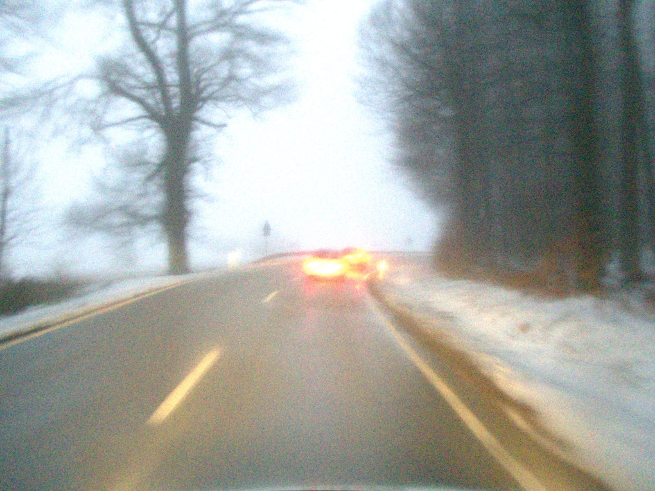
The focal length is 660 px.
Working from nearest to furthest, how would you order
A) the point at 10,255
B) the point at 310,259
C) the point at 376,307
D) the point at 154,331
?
1. the point at 154,331
2. the point at 376,307
3. the point at 310,259
4. the point at 10,255

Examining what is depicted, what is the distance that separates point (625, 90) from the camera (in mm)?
23401

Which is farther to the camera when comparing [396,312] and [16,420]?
[396,312]

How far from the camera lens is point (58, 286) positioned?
24.3m

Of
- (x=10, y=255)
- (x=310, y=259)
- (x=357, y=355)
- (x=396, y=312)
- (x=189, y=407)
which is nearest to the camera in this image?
(x=189, y=407)

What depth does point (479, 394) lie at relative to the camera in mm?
7185

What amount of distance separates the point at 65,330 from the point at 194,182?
27.0m

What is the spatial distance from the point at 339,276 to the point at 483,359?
20108 millimetres

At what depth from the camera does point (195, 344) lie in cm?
992

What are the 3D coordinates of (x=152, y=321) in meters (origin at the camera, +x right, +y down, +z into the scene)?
(-3.42, 1.42, 12.89)

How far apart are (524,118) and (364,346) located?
11.7m

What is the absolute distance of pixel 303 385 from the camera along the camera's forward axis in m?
7.46

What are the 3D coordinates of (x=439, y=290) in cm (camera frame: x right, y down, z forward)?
(428, 164, 2540)

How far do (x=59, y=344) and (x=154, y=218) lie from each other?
28.3 m

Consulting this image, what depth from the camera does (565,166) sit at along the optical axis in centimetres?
1684

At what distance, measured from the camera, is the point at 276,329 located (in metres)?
12.4

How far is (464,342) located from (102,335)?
20.0 ft

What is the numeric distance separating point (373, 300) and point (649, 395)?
11.9 m

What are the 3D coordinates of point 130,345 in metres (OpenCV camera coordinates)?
(-2.91, 1.41, 9.73)

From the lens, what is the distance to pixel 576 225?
17956 mm

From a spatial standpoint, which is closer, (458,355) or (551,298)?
(458,355)

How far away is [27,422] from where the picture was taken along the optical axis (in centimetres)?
563

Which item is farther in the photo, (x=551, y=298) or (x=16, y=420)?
(x=551, y=298)
